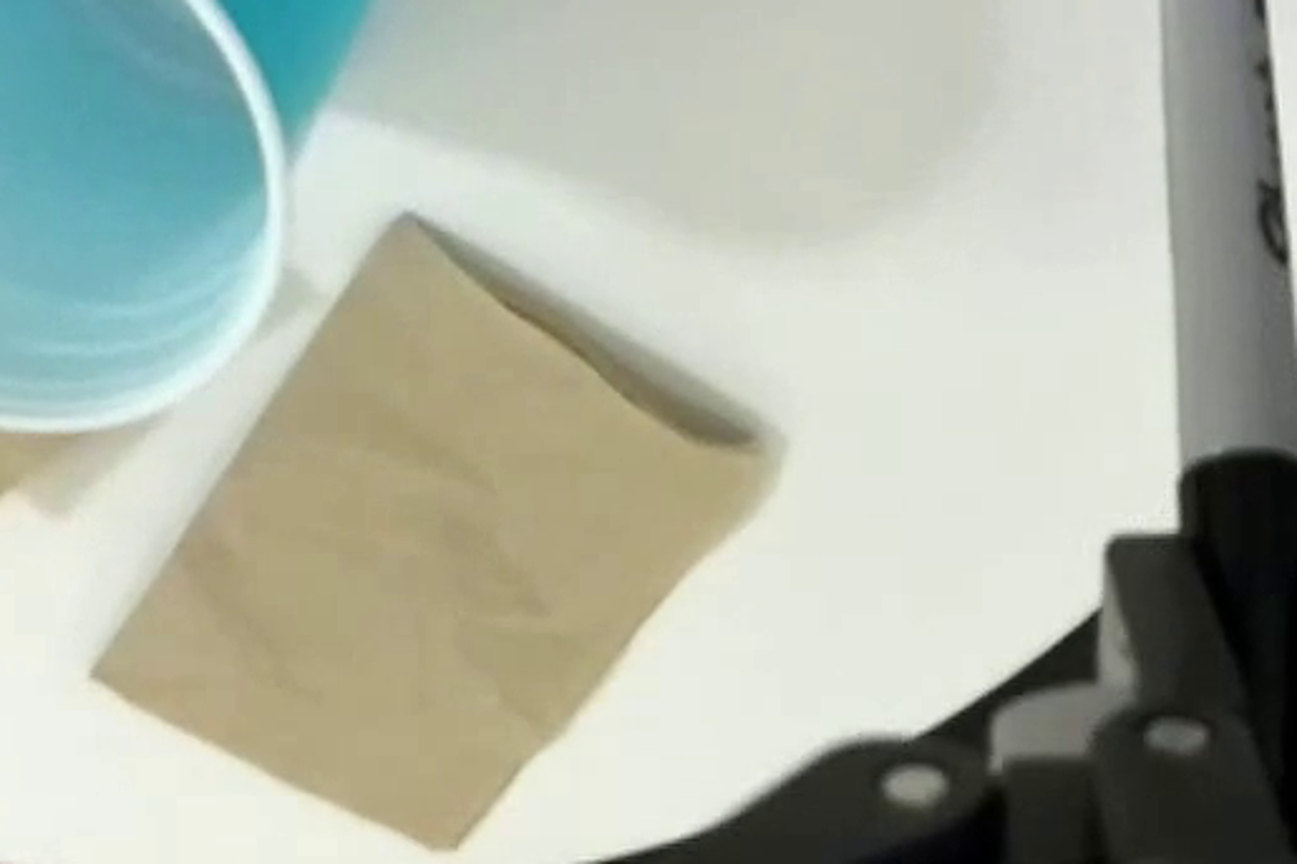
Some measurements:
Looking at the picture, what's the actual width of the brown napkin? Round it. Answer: 11 cm.
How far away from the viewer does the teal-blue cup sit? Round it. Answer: 34 cm.
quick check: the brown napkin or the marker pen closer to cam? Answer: The marker pen.
